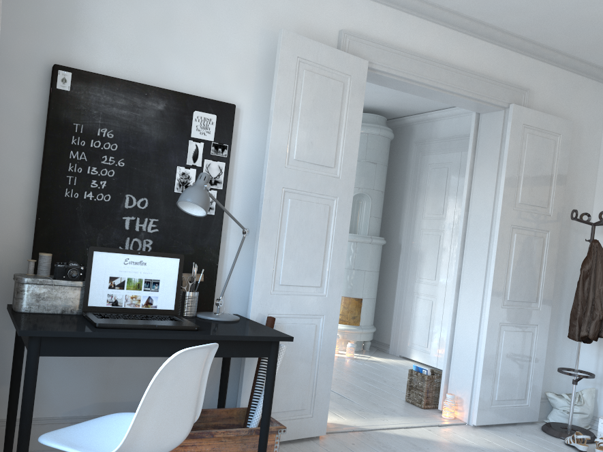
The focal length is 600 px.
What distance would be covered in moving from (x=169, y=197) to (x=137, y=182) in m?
0.18

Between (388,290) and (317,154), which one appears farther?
(388,290)

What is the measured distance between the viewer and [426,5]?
13.0 feet

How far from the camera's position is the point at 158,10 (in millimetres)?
3182

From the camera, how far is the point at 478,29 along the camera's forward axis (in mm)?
4202

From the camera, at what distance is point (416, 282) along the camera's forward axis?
6822 mm

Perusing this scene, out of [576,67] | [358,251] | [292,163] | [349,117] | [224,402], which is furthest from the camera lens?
[358,251]

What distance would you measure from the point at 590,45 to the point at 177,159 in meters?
3.11

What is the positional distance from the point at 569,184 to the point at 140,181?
3434 mm

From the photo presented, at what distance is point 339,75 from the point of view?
11.9 ft

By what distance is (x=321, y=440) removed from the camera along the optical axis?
12.0ft

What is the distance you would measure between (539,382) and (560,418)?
335 millimetres

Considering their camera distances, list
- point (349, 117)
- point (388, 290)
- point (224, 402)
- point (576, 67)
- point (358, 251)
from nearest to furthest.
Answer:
point (224, 402), point (349, 117), point (576, 67), point (358, 251), point (388, 290)

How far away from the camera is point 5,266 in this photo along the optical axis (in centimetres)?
286

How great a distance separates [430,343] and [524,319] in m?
2.10

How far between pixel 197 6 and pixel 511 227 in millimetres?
2659

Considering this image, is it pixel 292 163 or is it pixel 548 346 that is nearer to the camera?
pixel 292 163

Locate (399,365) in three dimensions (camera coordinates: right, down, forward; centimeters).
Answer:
(104, 149, 638)

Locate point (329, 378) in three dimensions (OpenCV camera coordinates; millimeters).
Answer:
(172, 943, 3696)

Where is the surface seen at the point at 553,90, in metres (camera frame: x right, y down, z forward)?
(1.93, -1.04, 4.71)

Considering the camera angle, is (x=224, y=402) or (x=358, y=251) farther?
(x=358, y=251)

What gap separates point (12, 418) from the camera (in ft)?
8.83

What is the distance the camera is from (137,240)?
10.2 ft
